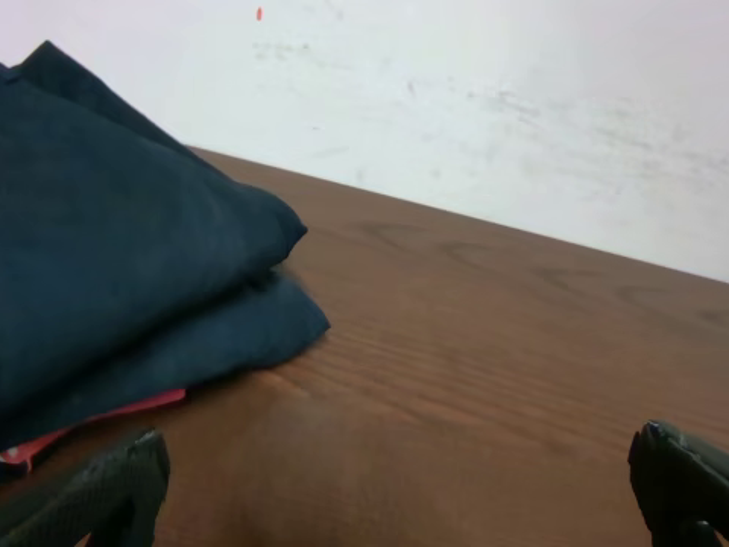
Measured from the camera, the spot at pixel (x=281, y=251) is 12.4 inches away.
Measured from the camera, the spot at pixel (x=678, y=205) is 22.2 inches away.
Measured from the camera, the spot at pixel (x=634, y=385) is 15.6 inches away.
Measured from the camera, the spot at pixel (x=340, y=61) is 20.7 inches away.
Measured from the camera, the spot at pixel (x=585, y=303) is 19.2 inches away.
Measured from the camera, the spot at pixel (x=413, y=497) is 10.8 inches away.
